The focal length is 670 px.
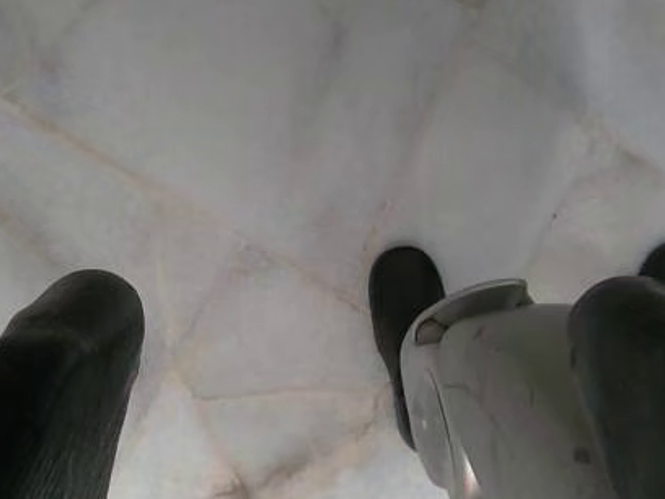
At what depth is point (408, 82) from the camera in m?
0.590

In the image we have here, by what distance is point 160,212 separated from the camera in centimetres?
59.8

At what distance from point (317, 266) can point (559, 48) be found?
0.288 meters

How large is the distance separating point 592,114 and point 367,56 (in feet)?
0.675

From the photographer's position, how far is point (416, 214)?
596mm

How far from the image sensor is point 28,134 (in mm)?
596

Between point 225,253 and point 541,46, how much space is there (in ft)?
1.102

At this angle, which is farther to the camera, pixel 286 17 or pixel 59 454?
pixel 286 17

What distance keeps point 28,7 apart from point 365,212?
1.174 ft

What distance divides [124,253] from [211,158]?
119mm

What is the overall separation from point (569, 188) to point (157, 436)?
44.2 cm

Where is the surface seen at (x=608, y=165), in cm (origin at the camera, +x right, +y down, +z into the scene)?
(24.6, -7.4, 59.1)

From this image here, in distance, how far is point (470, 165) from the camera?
593 mm

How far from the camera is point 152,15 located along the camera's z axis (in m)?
0.588

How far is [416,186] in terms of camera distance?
1.950 feet

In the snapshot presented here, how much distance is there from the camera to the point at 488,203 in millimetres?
594

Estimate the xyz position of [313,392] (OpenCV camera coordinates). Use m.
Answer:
(-0.017, 0.132, 0.602)

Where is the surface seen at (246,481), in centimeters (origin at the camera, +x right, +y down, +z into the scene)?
(-8.0, 21.9, 60.6)

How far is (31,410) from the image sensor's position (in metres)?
0.065

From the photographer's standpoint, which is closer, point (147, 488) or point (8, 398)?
point (8, 398)

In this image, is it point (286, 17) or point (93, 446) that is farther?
point (286, 17)
